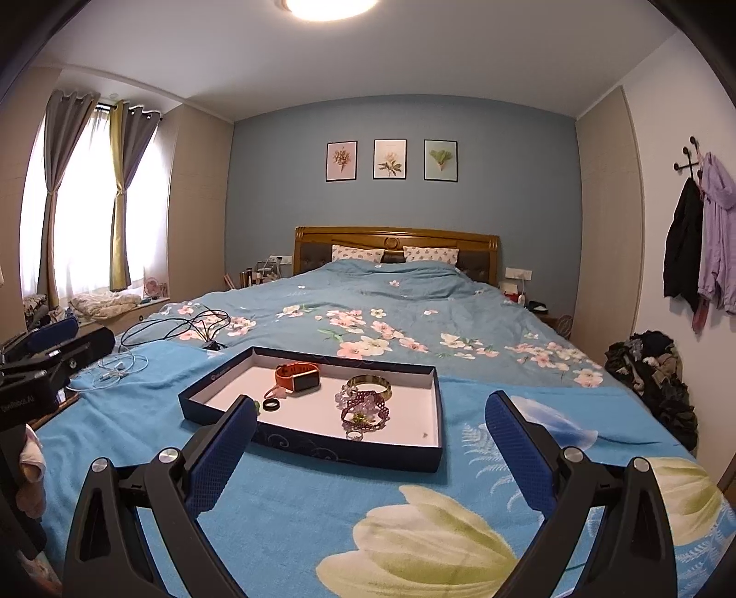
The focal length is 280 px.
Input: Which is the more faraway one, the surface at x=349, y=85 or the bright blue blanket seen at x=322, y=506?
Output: the surface at x=349, y=85
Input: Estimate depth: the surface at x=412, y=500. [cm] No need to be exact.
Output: ~20 cm
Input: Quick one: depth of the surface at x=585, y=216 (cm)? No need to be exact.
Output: ~188 cm
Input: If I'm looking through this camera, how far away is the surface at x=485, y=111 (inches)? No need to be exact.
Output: ~75 in
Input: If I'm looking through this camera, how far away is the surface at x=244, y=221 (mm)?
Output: ~2682 mm
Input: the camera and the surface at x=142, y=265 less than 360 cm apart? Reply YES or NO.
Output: YES
